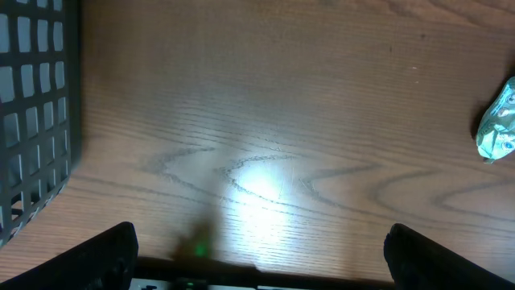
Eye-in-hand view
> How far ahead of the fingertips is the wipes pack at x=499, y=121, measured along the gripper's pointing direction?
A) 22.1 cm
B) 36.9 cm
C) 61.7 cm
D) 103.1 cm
A) 22.1 cm
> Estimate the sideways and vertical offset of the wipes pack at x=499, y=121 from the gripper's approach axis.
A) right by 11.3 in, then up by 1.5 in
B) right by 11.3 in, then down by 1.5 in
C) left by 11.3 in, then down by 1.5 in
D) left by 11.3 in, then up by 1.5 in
B) right by 11.3 in, then down by 1.5 in
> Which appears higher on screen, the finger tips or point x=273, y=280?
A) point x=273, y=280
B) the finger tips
B) the finger tips
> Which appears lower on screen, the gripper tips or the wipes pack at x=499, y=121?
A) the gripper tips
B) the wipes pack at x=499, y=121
A) the gripper tips
